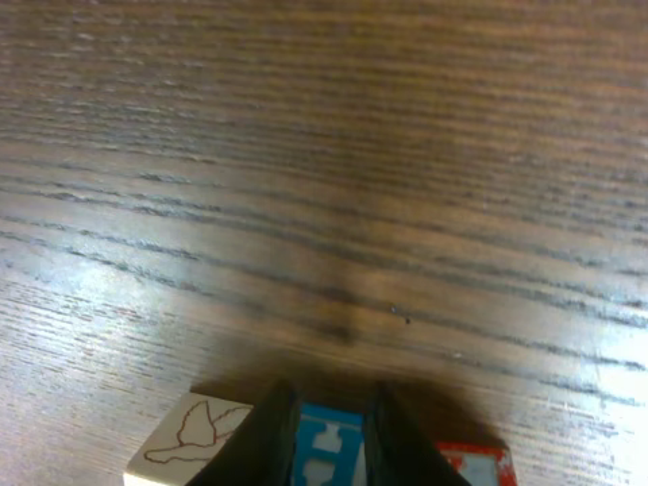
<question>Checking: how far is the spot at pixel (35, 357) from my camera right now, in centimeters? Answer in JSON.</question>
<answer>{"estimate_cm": 14.5}</answer>
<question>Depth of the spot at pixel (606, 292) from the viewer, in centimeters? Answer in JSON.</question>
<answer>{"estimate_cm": 9.0}</answer>
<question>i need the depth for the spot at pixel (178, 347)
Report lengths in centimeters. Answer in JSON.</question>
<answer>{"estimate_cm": 12.6}</answer>
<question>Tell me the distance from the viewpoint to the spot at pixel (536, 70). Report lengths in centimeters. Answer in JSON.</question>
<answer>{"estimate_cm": 8.0}</answer>
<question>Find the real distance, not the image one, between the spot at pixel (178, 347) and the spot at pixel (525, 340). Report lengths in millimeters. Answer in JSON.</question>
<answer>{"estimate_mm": 92}</answer>
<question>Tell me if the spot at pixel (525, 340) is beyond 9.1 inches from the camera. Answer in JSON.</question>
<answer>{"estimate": false}</answer>
